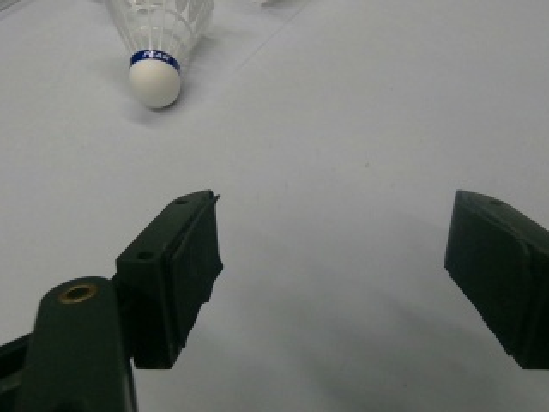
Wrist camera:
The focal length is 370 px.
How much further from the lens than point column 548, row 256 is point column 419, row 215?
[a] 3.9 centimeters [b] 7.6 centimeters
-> [b] 7.6 centimeters
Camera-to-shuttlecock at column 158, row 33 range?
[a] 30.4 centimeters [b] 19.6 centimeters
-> [b] 19.6 centimeters
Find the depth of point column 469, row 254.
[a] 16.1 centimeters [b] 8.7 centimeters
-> [b] 8.7 centimeters
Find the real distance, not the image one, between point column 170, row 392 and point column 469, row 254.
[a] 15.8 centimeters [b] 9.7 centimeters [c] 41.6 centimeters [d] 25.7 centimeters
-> [b] 9.7 centimeters
